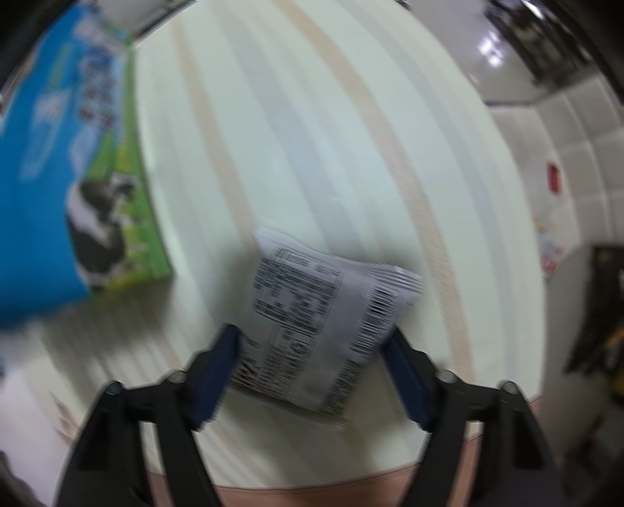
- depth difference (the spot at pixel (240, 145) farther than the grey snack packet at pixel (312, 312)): 22 millimeters.
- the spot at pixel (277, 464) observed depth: 162 millimeters.
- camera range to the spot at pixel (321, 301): 109 millimeters.
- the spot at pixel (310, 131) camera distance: 128 millimeters.
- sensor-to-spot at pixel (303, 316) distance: 111 millimeters.
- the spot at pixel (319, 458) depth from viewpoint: 157 millimeters.
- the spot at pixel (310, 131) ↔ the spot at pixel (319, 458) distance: 247 millimeters.
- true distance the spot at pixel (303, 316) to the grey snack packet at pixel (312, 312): 5 millimeters.
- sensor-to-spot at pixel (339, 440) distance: 152 millimeters.
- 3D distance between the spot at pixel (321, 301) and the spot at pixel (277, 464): 178 millimeters.
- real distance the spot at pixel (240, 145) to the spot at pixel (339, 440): 225 millimeters.
